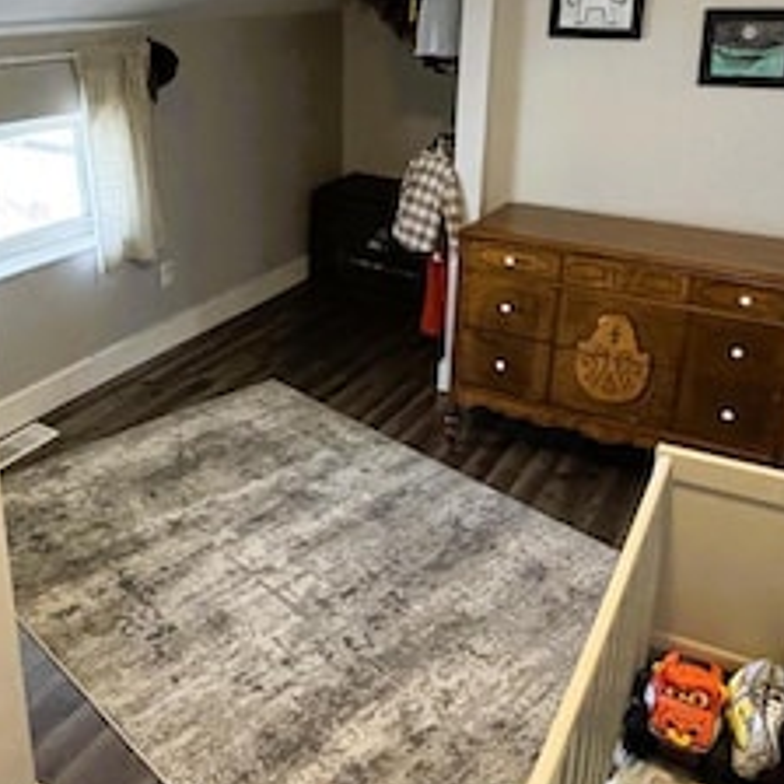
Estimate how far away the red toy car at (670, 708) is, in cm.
162.4
